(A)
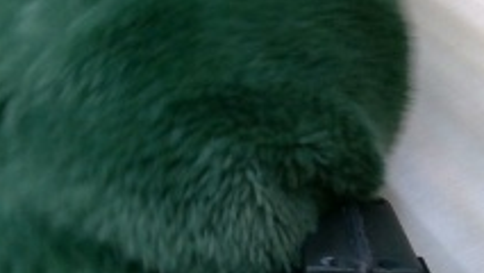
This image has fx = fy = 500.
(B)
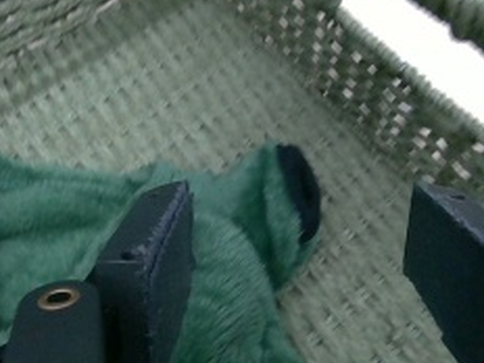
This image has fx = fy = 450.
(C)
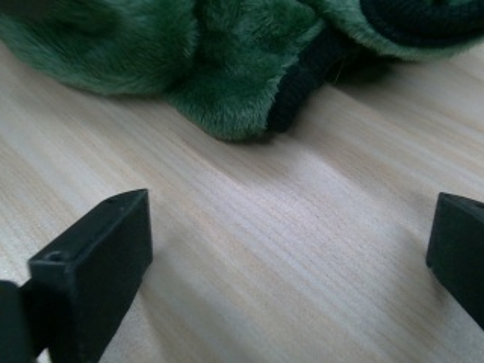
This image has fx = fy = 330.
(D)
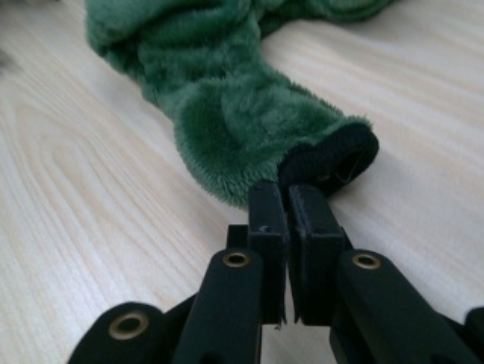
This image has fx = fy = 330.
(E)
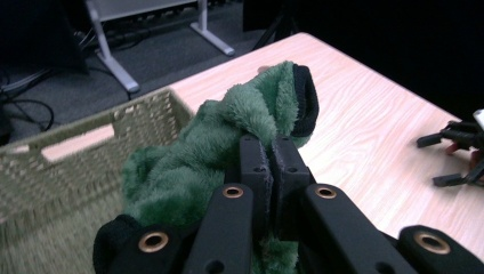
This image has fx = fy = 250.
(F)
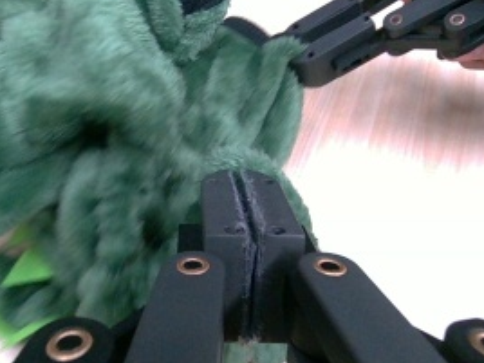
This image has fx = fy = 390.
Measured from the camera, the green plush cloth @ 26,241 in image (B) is 21.7 cm away.
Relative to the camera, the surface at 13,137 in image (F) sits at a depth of 12.7 cm.
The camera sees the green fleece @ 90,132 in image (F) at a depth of 14.0 cm.
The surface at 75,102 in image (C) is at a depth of 13.6 cm.
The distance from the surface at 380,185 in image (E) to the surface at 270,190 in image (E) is 41.2 cm.
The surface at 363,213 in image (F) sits 21.7 cm from the camera.
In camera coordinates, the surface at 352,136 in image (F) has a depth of 24.6 cm.
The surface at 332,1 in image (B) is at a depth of 18.7 cm.
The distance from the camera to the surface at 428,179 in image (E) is 44.4 cm.
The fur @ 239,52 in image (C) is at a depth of 11.2 cm.
